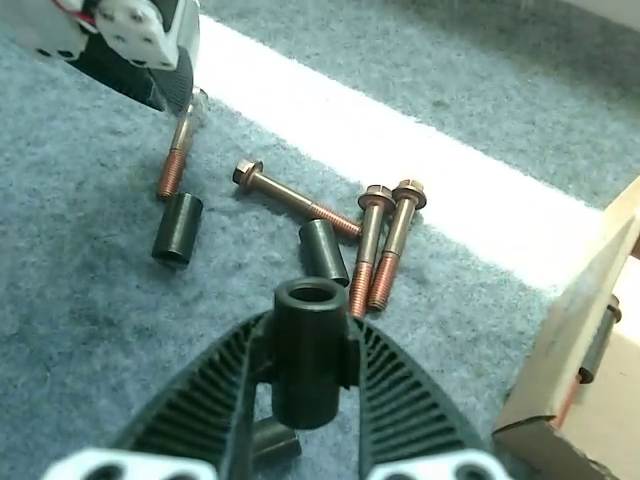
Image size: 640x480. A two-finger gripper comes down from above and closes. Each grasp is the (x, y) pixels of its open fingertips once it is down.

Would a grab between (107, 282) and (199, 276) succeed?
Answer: No

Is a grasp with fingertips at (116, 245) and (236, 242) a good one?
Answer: Yes

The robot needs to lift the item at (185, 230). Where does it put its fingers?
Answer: [[141, 230], [220, 237]]

